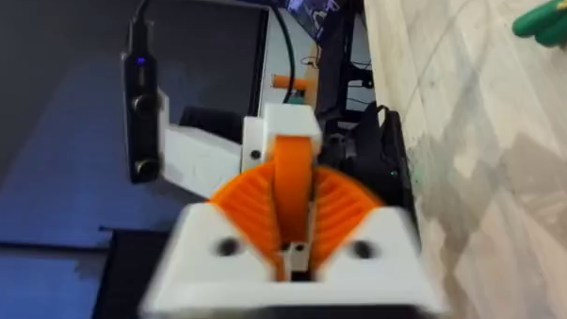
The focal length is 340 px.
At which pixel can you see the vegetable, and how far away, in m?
(547, 20), 0.198 m

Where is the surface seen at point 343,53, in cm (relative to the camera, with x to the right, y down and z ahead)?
(15.2, -26.9, 86.5)

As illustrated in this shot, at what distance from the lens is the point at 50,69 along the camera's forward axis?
2.390m

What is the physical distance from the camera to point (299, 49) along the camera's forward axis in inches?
103.44

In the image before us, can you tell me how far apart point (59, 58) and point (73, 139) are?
63.4 centimetres

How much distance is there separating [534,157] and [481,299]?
12.1cm

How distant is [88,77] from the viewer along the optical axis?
240.8 cm

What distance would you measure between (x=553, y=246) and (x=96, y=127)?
2536 mm

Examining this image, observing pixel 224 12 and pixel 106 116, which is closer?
pixel 106 116

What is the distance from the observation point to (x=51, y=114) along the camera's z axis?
90.19 inches

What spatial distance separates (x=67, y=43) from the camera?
2473 mm

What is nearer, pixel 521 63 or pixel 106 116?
pixel 521 63

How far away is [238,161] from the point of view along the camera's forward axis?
300mm

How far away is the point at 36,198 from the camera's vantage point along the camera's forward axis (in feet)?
6.942

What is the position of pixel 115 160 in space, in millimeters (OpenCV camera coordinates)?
(-1087, 8, 2248)

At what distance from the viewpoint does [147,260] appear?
1745mm

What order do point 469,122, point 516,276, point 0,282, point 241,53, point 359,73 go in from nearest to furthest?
point 516,276 < point 469,122 < point 359,73 < point 0,282 < point 241,53

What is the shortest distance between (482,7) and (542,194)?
0.181 meters
